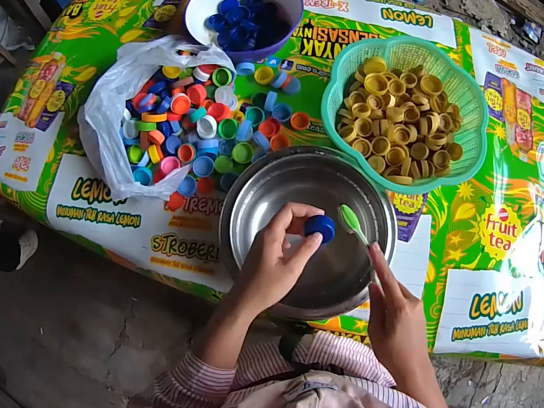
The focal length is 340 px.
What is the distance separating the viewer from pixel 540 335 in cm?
43.3

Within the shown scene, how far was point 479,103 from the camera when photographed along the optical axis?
45.1 centimetres

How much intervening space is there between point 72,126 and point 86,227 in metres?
0.210

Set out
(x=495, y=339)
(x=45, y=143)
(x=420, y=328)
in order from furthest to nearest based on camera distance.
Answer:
(x=45, y=143)
(x=495, y=339)
(x=420, y=328)

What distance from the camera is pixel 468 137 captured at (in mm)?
466

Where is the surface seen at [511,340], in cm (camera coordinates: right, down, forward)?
(40.4, 24.7, 44.0)

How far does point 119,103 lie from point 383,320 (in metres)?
0.475

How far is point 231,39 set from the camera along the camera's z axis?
554 millimetres

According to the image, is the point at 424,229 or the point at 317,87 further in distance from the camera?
the point at 317,87

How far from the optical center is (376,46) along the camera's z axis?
48.1cm

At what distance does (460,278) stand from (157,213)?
490 millimetres

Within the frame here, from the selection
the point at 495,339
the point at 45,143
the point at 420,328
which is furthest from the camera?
the point at 45,143

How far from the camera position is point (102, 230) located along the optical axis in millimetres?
516

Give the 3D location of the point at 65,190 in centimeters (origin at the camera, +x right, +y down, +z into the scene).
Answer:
(-37.5, -1.7, 52.8)

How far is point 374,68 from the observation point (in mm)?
511

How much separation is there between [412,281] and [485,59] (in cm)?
49.0

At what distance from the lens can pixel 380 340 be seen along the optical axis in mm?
318

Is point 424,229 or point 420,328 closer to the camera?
point 420,328

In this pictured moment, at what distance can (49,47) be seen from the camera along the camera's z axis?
2.042 feet

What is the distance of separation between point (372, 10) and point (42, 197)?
0.746 metres

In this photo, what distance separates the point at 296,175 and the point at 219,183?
0.399 feet

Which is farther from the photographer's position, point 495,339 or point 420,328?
point 495,339

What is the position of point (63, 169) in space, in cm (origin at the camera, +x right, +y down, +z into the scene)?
(-39.2, -5.8, 54.2)
